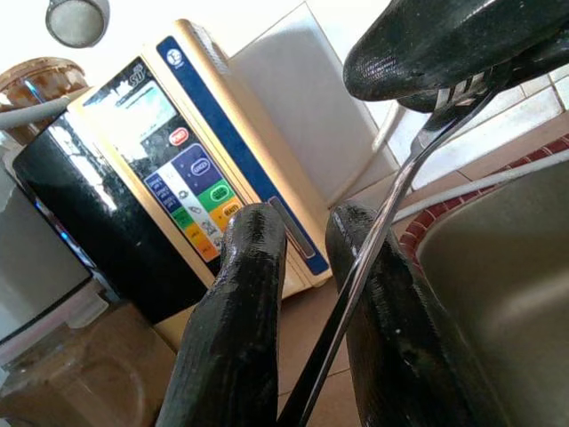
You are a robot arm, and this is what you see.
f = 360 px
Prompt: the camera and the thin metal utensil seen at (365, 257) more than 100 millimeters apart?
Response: nope

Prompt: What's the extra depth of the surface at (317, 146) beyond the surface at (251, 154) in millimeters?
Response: 155 millimeters

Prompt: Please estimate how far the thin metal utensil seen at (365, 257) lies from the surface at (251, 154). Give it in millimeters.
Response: 263 millimeters

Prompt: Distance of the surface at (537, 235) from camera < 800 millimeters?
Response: yep

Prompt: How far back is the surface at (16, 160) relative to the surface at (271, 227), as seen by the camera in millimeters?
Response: 268 millimeters

